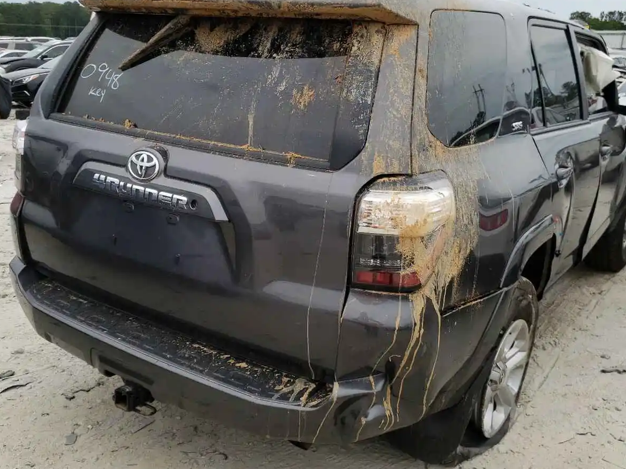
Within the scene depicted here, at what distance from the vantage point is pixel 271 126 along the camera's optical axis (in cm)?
212

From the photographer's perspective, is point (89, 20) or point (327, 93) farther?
point (89, 20)

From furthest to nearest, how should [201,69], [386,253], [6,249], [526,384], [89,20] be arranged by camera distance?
[6,249] > [526,384] > [89,20] > [201,69] > [386,253]

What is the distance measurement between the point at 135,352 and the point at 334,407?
75cm

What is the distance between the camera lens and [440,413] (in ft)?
8.36

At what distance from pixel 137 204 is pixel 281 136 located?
574 mm

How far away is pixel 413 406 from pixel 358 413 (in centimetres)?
20

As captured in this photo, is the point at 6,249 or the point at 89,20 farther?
the point at 6,249

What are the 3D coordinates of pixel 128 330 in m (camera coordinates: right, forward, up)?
(-0.68, 2.37, -0.35)

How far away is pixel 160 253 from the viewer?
87.5 inches

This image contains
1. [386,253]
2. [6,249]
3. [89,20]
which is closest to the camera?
[386,253]

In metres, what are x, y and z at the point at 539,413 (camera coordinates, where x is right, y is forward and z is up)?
(1.14, 3.26, -0.90)

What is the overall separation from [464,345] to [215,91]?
1249 millimetres

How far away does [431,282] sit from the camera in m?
2.01

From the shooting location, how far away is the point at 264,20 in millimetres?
2216

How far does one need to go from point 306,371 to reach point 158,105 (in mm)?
1123

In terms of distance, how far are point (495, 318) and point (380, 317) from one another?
0.66 metres

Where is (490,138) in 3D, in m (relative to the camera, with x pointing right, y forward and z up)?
(0.68, 2.47, 0.37)

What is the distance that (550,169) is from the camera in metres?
2.93

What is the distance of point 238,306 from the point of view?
211 cm

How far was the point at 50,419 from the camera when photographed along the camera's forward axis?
9.82 feet

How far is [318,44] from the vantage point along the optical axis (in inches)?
83.0

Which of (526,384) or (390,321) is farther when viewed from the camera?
(526,384)
